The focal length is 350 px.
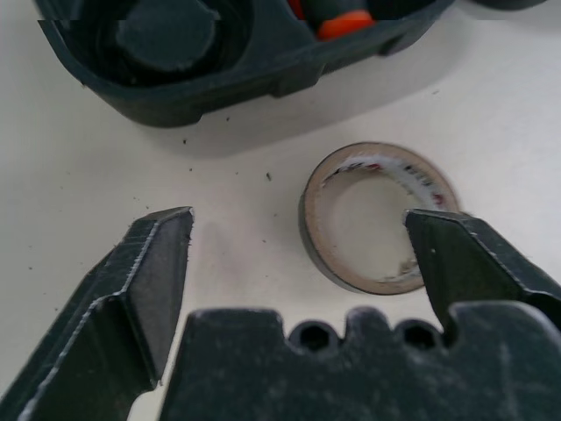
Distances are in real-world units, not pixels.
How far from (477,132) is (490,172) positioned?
17mm

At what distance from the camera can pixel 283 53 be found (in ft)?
0.386

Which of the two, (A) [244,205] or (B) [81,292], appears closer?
(B) [81,292]

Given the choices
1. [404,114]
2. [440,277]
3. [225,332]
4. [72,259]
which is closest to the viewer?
[225,332]

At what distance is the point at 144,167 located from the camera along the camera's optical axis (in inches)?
5.03

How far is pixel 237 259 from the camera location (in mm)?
124

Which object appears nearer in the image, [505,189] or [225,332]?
[225,332]

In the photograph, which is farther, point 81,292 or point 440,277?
point 440,277

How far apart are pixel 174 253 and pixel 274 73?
6.2cm

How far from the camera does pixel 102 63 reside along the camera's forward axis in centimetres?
11.4

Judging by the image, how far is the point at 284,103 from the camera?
13.7 cm

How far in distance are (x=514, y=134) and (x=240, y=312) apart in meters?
0.142

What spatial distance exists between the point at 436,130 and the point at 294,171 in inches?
2.39

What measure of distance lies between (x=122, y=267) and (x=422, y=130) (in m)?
0.123

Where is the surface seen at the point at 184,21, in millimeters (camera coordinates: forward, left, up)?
(122, 33, 66)

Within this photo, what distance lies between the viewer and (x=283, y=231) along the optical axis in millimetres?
128

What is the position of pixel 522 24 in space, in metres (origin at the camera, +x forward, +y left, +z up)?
(0.153, -0.108, 0.080)

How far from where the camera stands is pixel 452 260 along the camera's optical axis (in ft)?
0.264

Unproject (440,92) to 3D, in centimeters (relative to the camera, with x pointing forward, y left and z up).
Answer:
(14.4, -6.7, 4.7)

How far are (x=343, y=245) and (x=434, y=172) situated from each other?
41 millimetres

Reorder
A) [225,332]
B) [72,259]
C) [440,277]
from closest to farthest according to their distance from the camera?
[225,332], [440,277], [72,259]

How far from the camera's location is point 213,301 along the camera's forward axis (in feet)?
0.395

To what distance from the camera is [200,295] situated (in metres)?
0.121
